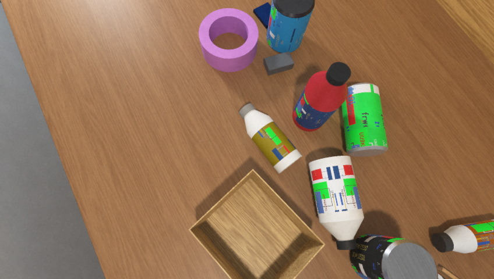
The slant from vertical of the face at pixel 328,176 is 61°.
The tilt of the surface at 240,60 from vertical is 0°.
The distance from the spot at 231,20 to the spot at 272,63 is 12.0 centimeters.
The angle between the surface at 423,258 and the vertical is 90°.
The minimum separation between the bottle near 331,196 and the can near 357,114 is 1.2 centimeters.
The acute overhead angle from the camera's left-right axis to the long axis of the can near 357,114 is 90°.
